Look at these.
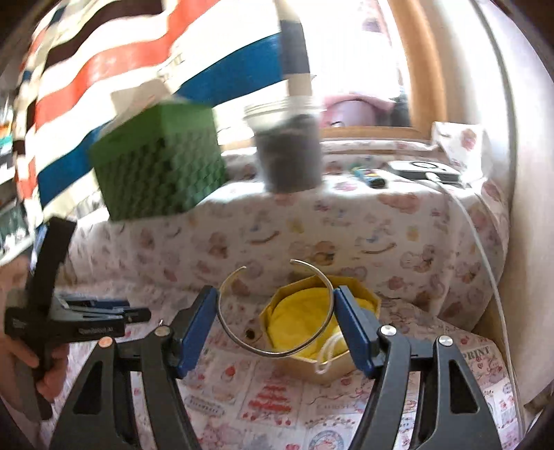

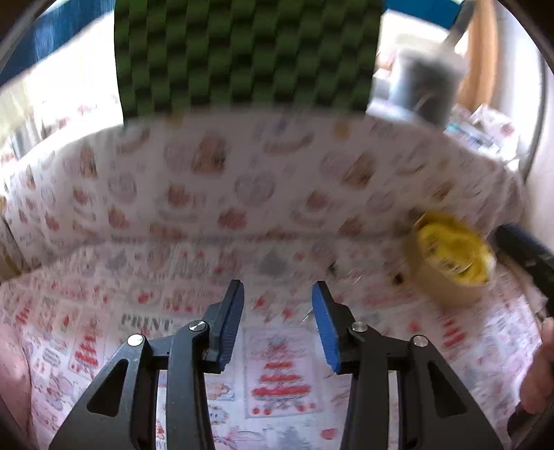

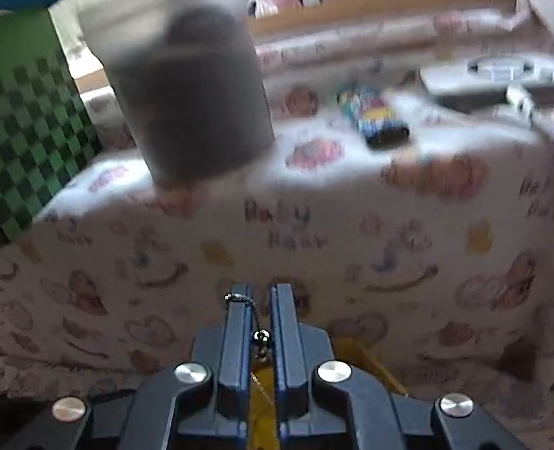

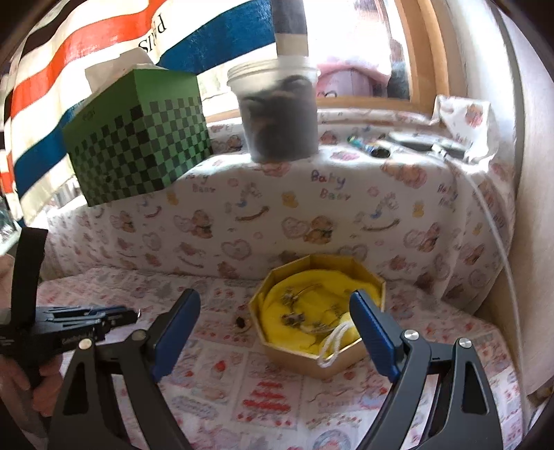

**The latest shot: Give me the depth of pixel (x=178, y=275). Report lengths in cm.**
About 29.0 cm

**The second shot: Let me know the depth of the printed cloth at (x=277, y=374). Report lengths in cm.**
About 13.6 cm

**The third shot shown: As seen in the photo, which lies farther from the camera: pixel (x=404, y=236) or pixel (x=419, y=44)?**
Pixel (x=419, y=44)

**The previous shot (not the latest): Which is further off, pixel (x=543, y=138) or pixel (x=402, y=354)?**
Pixel (x=402, y=354)

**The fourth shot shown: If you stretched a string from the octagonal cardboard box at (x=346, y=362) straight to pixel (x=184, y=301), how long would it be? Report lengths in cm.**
About 12.9 cm

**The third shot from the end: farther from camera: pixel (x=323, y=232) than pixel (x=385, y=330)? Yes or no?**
Yes

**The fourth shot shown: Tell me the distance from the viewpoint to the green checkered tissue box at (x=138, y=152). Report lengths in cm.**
About 16.8 cm

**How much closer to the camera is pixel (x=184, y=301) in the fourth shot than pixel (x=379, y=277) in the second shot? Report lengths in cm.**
11.2 cm

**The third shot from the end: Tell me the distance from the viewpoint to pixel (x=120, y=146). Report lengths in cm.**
About 14.8 cm

